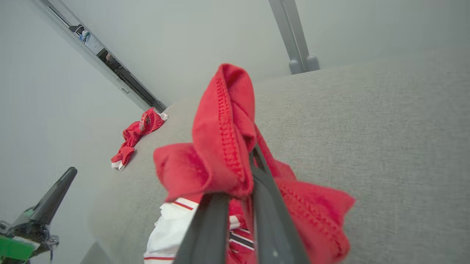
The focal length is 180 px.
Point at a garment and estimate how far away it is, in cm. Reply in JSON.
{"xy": [141, 127], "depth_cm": 61.2}
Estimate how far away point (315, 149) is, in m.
0.255
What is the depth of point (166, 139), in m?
0.512
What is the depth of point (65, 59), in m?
0.800
